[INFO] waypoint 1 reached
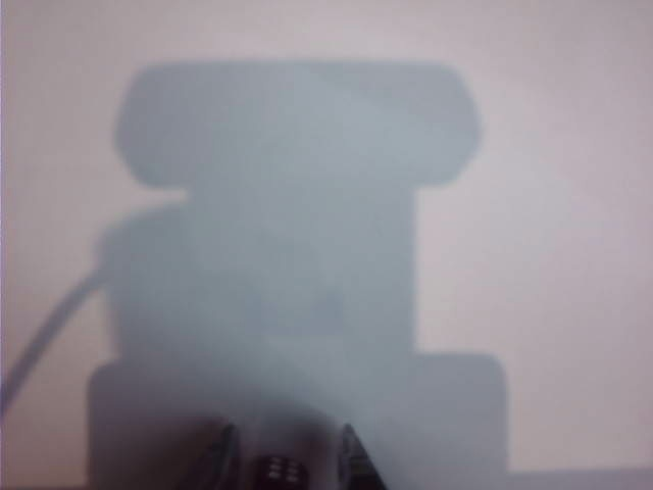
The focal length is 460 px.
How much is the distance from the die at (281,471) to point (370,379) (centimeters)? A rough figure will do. 3cm
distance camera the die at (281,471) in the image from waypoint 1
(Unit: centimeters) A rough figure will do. 10cm
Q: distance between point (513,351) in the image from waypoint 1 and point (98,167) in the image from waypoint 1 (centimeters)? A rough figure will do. 10cm
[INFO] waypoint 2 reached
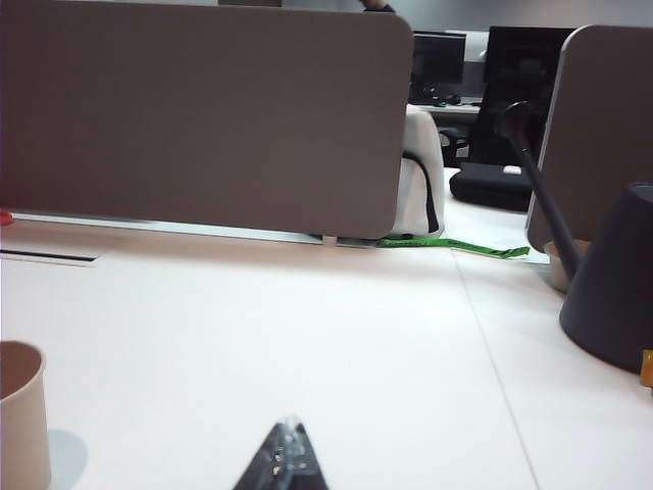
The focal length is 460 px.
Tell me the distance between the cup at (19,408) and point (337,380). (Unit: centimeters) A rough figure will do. 25cm
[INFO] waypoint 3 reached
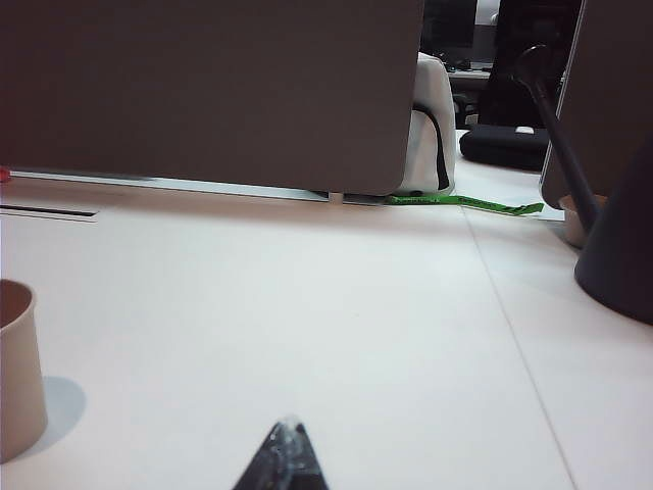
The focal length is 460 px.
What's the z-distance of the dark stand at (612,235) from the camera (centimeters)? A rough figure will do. 48cm
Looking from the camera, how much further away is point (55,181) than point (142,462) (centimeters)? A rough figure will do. 47cm
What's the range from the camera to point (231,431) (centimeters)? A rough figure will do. 31cm
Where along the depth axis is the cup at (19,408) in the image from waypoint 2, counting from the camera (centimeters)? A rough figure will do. 27cm
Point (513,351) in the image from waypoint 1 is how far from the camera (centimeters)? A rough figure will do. 11cm
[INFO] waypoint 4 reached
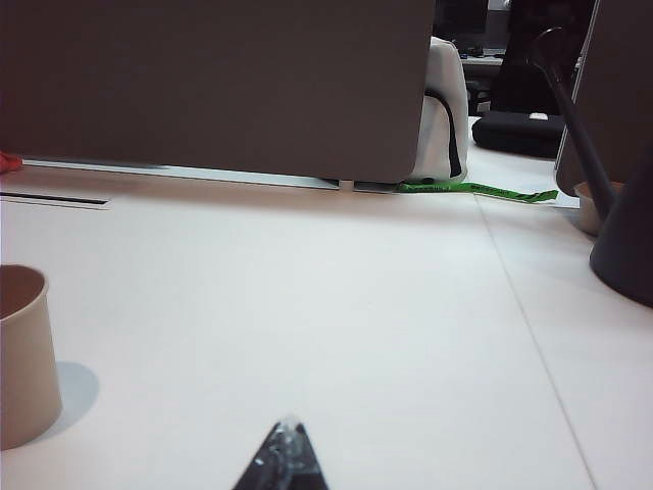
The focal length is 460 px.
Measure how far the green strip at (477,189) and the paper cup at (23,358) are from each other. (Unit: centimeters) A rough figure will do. 64cm
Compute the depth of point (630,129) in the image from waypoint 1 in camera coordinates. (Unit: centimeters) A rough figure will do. 11cm
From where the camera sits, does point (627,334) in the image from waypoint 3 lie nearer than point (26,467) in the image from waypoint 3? no
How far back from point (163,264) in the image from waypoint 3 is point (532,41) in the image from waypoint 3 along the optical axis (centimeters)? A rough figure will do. 249cm
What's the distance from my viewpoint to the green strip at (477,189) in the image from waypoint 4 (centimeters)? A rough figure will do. 74cm
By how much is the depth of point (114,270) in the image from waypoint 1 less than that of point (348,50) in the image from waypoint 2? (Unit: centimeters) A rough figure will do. 53cm
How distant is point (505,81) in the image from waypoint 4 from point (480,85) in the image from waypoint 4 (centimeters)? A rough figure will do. 41cm
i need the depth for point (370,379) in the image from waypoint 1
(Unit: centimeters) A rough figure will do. 11cm
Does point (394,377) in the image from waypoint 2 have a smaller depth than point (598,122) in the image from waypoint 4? yes
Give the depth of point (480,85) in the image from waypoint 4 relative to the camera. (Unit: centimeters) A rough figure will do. 354cm
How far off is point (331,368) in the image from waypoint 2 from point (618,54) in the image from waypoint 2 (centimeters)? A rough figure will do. 54cm
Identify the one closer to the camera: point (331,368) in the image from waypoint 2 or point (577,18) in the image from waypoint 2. point (331,368) in the image from waypoint 2
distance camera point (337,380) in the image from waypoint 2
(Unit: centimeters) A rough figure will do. 43cm
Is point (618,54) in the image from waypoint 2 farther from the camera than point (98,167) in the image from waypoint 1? yes
